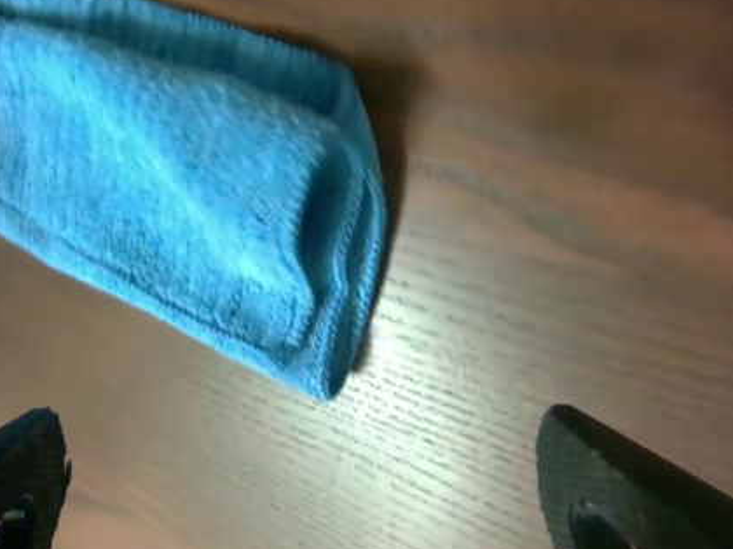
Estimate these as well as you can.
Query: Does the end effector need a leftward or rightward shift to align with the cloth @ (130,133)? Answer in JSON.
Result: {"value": "left"}
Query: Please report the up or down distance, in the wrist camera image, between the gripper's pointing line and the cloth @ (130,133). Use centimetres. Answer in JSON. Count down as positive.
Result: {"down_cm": -2.6}
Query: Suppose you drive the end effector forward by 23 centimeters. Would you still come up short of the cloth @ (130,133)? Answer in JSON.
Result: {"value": false}
